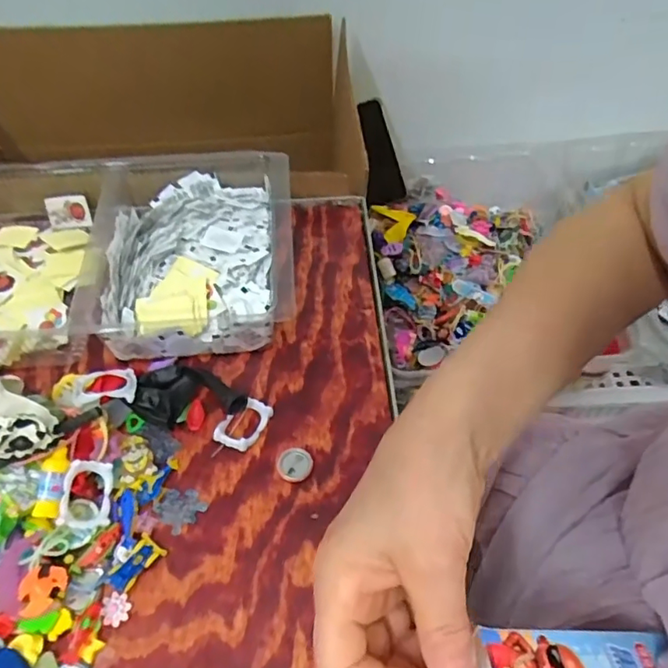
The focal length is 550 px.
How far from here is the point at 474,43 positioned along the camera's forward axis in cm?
66.3

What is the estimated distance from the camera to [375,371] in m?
0.440

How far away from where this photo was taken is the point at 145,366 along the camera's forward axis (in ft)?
1.455

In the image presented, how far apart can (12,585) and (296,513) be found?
17.6cm

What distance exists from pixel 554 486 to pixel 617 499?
0.199 ft

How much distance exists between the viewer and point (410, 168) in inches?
35.67

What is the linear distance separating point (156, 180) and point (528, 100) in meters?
0.609

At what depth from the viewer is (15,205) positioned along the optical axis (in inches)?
21.31

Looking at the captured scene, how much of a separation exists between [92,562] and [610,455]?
353mm

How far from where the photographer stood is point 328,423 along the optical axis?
410 mm

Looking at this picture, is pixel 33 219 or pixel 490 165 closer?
pixel 33 219

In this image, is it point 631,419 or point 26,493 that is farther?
point 631,419

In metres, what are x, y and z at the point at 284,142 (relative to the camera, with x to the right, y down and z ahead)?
(-0.077, -0.298, 0.866)

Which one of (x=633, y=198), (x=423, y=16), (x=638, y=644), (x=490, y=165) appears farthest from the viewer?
(x=490, y=165)

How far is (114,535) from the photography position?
0.354 meters

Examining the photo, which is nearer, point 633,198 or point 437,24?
point 633,198

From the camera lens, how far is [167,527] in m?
0.367

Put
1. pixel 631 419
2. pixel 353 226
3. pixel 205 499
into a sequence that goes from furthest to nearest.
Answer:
pixel 353 226 → pixel 631 419 → pixel 205 499

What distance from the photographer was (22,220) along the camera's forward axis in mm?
543

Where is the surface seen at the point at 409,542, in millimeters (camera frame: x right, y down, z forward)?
(30, 83, 222)

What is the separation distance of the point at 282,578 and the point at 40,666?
0.142 m

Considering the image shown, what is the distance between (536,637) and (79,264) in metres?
0.441

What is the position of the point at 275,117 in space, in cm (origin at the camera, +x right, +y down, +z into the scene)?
(-8.7, -32.2, 82.4)
